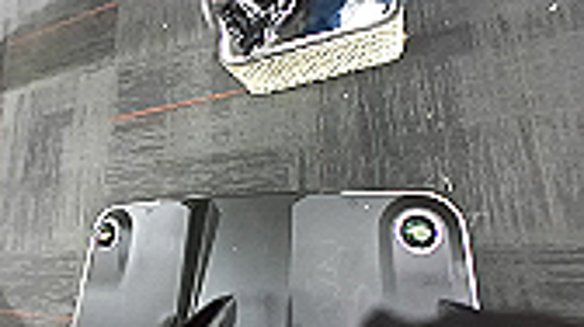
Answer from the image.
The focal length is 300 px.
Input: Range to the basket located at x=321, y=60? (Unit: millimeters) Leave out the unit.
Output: 672
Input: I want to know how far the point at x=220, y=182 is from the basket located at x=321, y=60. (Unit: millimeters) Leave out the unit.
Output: 406
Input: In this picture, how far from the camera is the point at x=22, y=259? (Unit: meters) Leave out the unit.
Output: 1.050
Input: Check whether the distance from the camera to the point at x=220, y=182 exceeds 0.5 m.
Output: Yep.
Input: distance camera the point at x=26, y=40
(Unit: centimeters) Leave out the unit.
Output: 126.6
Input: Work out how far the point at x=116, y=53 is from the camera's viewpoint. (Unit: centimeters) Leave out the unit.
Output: 105.3
